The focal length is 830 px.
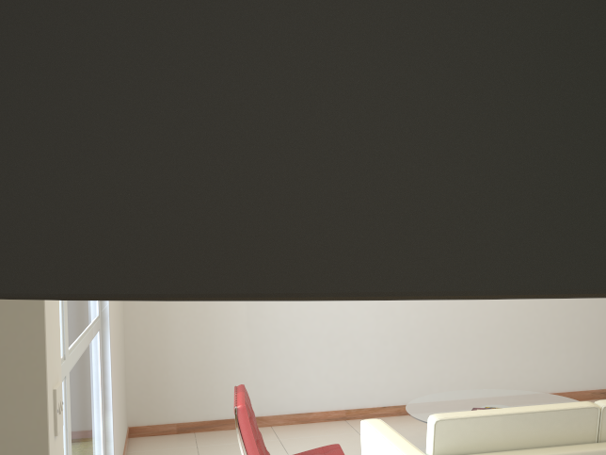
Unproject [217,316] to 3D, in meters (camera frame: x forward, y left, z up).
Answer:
(7.66, 0.78, -0.81)

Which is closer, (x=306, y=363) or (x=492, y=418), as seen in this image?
(x=492, y=418)

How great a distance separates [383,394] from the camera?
7.91m

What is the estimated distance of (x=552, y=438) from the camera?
3.71m

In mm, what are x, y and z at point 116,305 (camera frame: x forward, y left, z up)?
(6284, 1402, -588)

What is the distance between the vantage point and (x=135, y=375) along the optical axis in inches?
296

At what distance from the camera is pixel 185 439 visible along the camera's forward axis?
735 centimetres

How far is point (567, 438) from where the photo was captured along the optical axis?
3721 mm

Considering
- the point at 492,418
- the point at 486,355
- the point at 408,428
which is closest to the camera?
the point at 492,418

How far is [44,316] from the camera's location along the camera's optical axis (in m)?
1.80

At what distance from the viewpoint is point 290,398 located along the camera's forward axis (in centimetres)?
776

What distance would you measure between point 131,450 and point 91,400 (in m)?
2.53

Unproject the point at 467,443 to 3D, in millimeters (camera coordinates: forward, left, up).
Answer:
(3636, -714, -938)

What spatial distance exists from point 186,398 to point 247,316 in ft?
3.03

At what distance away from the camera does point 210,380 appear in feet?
25.1

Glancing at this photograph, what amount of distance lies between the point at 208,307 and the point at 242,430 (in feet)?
10.2

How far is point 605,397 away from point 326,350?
2.87 metres

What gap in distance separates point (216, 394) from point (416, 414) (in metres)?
2.25

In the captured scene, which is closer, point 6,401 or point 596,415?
point 6,401

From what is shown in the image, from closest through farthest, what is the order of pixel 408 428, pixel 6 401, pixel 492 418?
1. pixel 6 401
2. pixel 492 418
3. pixel 408 428

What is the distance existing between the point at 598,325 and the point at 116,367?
191 inches

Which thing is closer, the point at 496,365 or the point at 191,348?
the point at 191,348

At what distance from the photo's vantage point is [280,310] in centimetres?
776
